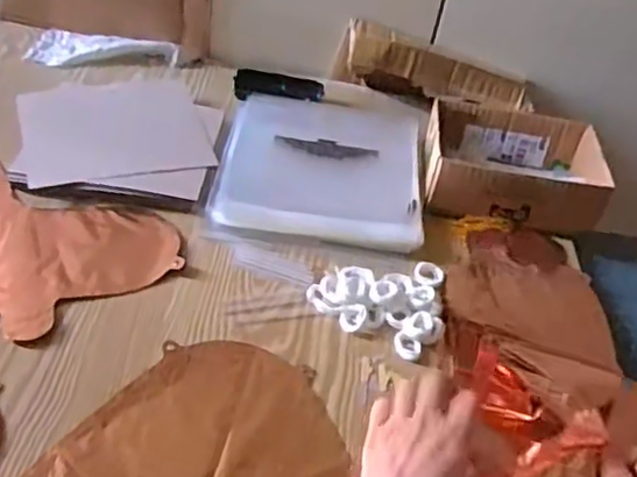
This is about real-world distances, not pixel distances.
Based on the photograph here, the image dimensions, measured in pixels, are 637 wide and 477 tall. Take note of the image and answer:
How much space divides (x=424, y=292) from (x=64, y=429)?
341 mm

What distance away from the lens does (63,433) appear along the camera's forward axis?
1.722ft

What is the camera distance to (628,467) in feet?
1.64

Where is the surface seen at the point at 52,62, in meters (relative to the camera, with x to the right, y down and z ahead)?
(-0.345, -0.229, 0.887)

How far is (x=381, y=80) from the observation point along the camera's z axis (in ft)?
3.00

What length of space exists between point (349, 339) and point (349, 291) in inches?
1.83

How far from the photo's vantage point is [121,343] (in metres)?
0.58

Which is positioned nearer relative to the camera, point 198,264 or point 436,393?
point 436,393

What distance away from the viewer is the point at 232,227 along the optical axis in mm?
697

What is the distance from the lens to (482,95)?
0.90 m

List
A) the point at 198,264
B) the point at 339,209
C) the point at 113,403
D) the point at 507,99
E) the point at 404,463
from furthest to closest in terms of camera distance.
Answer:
the point at 507,99, the point at 339,209, the point at 198,264, the point at 113,403, the point at 404,463

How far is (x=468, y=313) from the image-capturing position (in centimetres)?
66.0

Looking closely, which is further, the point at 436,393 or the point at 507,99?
the point at 507,99

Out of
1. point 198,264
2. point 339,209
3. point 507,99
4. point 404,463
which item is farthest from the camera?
point 507,99

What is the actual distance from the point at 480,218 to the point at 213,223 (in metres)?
0.29

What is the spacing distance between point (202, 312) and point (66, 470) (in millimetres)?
176

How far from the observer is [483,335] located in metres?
0.64

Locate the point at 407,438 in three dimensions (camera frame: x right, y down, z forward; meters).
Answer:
(0.063, 0.143, 0.496)

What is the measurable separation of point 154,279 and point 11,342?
0.442 feet

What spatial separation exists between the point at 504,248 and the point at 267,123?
30.5 centimetres

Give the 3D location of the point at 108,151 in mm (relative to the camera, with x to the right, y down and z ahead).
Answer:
(-231, -96, 754)

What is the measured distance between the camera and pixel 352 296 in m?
0.65

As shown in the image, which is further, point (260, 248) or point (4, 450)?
point (260, 248)
